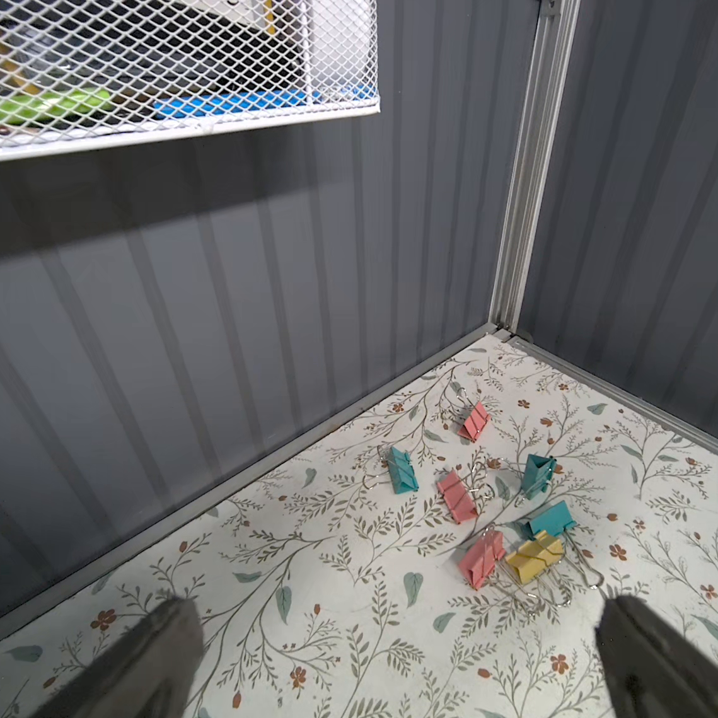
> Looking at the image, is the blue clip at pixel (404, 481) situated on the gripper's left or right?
right
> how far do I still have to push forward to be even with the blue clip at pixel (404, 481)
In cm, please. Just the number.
30.5
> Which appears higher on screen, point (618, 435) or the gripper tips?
point (618, 435)
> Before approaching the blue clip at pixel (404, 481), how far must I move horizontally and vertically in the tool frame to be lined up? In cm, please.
right: 1.2 / down: 21.8
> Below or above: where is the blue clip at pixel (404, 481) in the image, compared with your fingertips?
above
